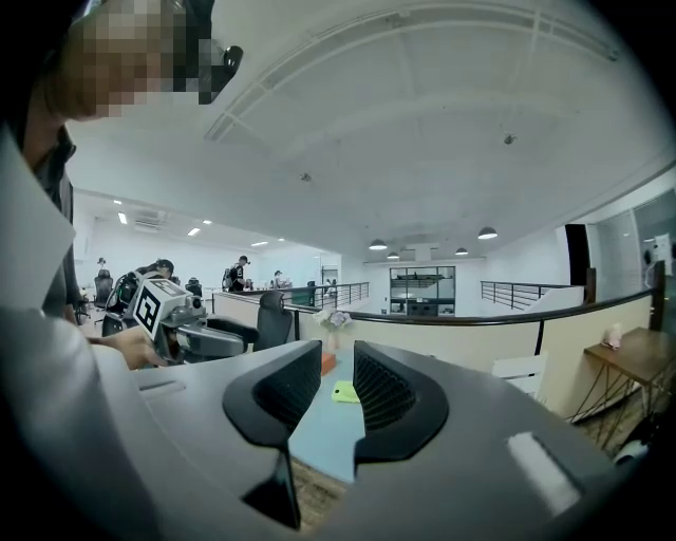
Input: Please report the distance between the lens and pixel (296, 207).
Output: around 3.47 m
Input: I need to know which of pixel (287, 162) and pixel (335, 260) is farther from the camera.
Output: pixel (335, 260)
Input: Pixel (333, 343) and pixel (300, 362): which is further from the camera?
Output: pixel (333, 343)
